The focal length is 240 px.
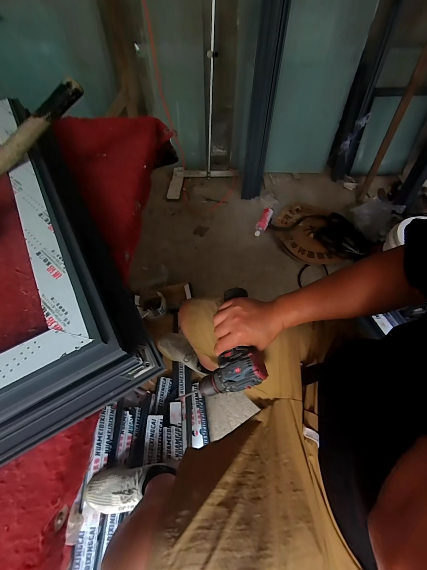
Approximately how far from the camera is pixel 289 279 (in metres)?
1.301

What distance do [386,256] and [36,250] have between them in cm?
50.4

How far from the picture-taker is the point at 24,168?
1.105 feet

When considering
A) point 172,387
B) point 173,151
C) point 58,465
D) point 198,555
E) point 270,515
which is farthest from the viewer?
point 172,387

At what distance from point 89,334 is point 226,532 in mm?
343

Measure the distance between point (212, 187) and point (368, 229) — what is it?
1047 mm

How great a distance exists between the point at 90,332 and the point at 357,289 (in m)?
0.405

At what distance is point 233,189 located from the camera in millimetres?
1742

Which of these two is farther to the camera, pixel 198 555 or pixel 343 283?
pixel 343 283

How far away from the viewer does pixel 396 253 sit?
0.396m

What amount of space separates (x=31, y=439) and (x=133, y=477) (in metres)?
0.643

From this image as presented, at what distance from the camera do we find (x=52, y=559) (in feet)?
0.662

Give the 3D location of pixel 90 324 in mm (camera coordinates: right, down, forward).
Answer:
(-114, 36, 222)

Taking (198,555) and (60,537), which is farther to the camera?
(198,555)

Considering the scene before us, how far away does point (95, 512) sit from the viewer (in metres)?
0.717

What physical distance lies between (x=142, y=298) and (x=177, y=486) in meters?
0.847

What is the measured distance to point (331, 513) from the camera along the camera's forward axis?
33.1 cm

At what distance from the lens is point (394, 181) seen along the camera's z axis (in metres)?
1.724

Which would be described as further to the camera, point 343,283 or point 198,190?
point 198,190

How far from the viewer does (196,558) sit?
309 millimetres

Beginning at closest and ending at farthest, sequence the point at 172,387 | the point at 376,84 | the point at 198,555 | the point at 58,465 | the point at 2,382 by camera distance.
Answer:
the point at 2,382
the point at 58,465
the point at 198,555
the point at 172,387
the point at 376,84

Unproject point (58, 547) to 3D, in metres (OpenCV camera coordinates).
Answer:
(-0.136, 0.230, 0.211)

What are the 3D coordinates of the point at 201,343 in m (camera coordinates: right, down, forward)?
(-0.028, 0.134, 0.556)
